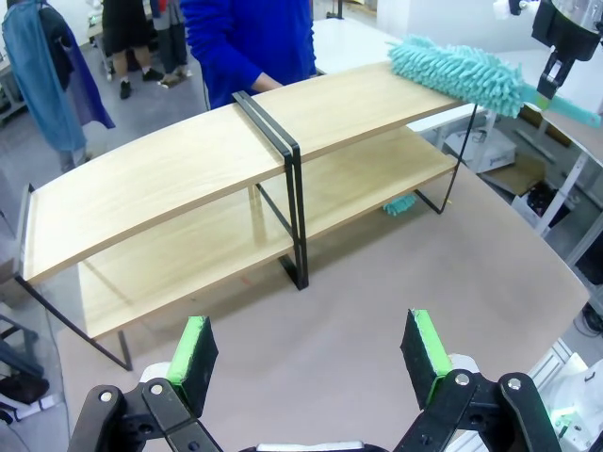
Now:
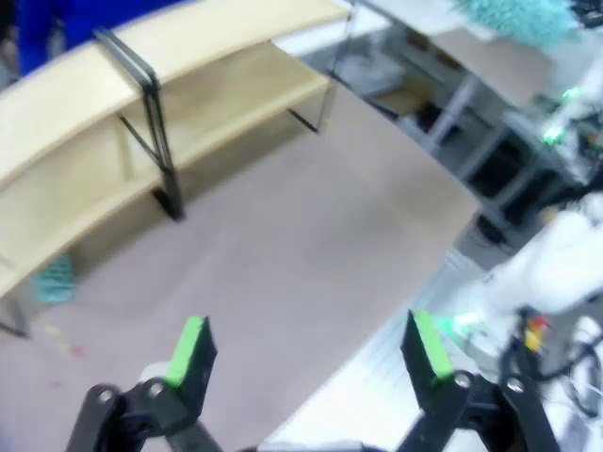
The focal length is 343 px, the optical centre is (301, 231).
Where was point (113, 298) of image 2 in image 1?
[224, 351]
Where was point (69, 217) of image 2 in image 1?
[195, 269]
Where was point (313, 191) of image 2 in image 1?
[433, 273]
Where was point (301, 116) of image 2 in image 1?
[426, 196]
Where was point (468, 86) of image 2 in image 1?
[580, 164]
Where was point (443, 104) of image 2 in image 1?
[555, 183]
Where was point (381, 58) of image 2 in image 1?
[494, 134]
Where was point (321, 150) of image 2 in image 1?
[443, 232]
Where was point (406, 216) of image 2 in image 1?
[520, 303]
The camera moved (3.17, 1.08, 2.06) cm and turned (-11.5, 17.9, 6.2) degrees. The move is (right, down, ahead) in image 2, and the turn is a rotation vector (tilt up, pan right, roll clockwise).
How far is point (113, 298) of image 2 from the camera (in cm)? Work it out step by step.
Same point in image 1: (224, 351)
Lens distortion: too large to triangulate
Estimated depth ≈ 57.0 cm
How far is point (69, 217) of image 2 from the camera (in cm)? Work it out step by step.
Same point in image 1: (195, 269)
Lens distortion: too large to triangulate
Estimated depth ≈ 46.2 cm
